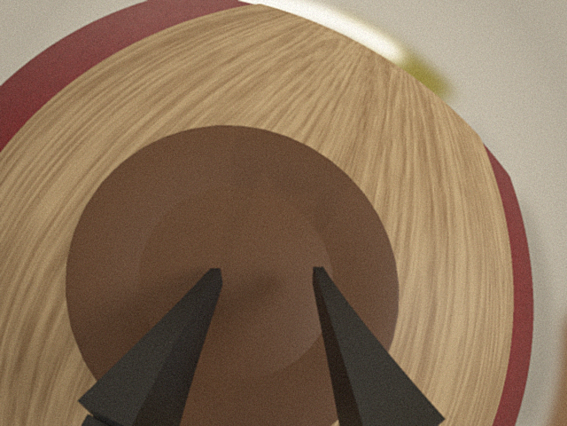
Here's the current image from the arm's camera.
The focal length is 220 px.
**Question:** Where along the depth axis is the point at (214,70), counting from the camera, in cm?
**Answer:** I'd say 23 centimetres.

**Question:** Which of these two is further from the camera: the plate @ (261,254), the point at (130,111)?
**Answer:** The point at (130,111) is the more distant one.

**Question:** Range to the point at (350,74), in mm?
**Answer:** 320 millimetres.

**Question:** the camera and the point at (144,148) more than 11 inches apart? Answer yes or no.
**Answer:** No.

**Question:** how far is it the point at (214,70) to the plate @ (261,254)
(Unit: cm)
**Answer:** Straight line: 23 centimetres.

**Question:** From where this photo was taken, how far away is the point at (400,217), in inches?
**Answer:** Depth: 8 inches.

